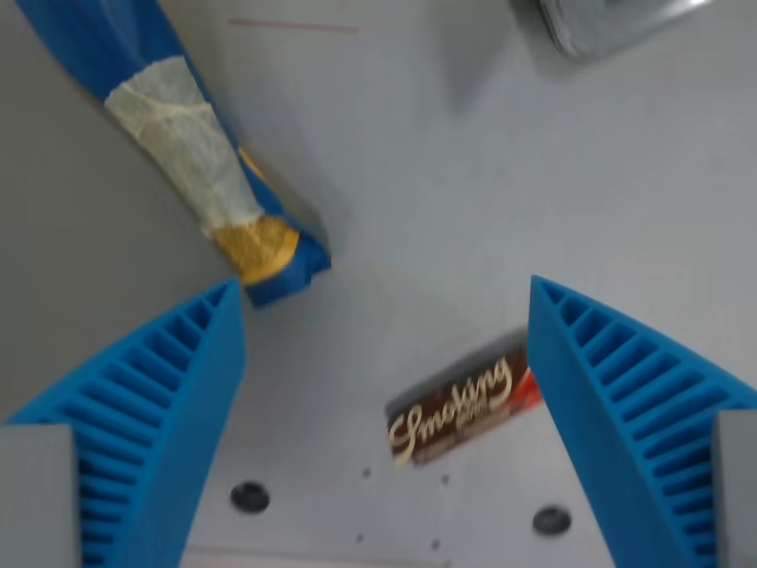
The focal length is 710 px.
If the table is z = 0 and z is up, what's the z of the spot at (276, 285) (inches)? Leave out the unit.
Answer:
1.0
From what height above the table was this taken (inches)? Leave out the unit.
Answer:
10.8
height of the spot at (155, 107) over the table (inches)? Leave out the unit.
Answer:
1.3
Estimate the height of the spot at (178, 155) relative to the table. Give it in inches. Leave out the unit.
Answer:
1.3
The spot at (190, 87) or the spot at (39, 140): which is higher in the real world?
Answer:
spot at (190, 87)
